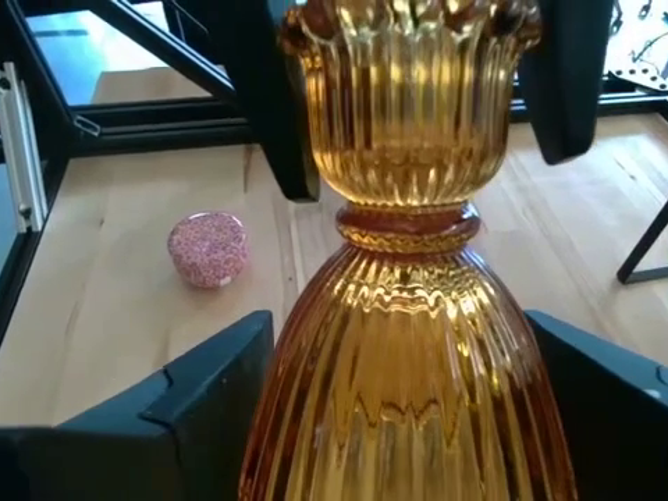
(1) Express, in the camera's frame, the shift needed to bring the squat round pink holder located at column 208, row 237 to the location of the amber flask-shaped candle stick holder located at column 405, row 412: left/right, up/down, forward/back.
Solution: 13.1cm to the right / 3.5cm down / 29.8cm back
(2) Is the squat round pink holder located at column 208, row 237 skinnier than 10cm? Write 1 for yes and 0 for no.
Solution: 1
